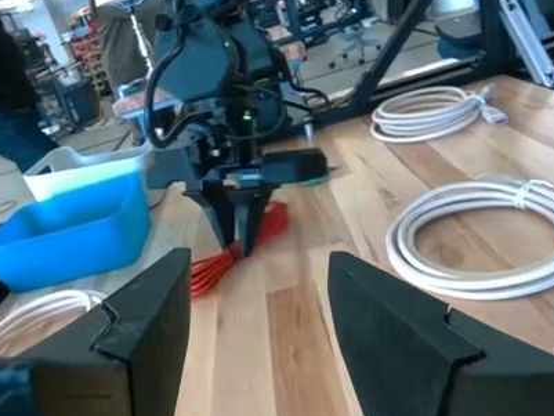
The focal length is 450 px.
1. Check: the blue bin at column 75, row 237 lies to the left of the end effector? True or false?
True
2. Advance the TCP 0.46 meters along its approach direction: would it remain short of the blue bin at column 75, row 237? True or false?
False
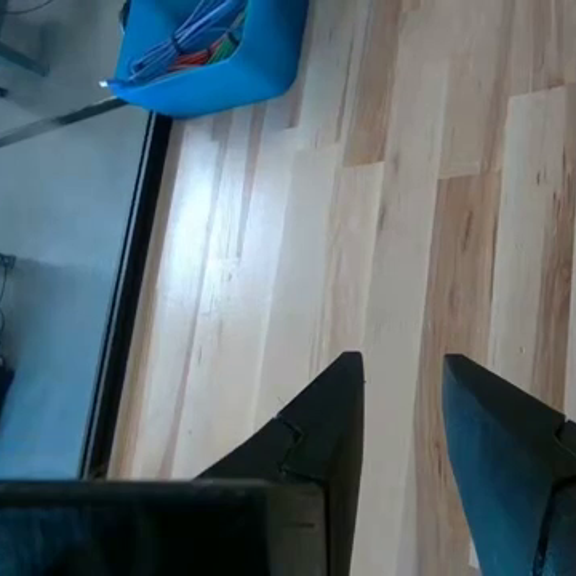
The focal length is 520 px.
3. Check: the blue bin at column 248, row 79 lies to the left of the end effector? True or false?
True
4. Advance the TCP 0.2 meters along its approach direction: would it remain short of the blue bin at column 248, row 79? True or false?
True
